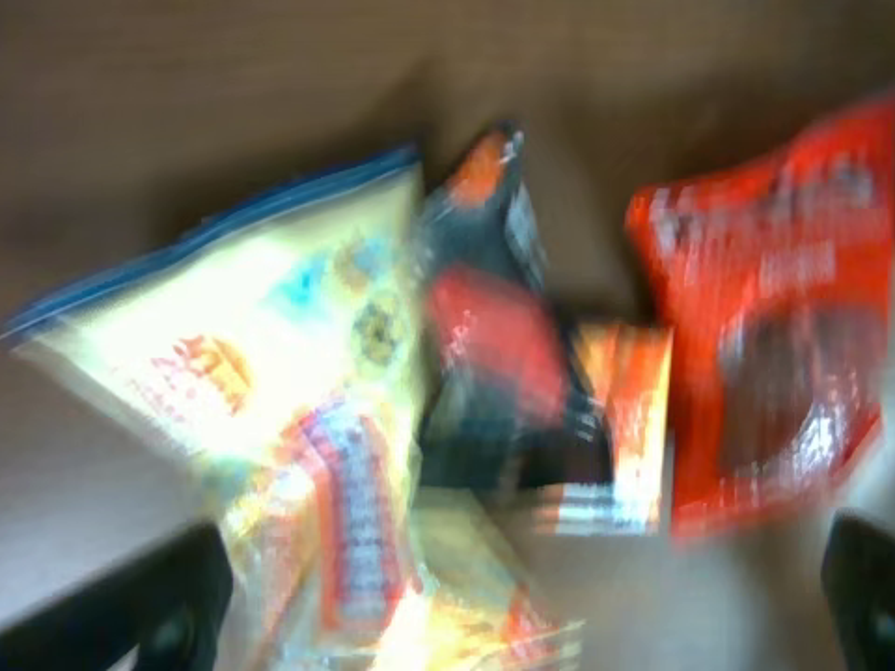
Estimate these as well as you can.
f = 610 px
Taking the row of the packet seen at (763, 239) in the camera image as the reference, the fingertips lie below it.
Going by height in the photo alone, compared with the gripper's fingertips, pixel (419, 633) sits lower.
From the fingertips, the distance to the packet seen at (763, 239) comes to 16.0 centimetres.
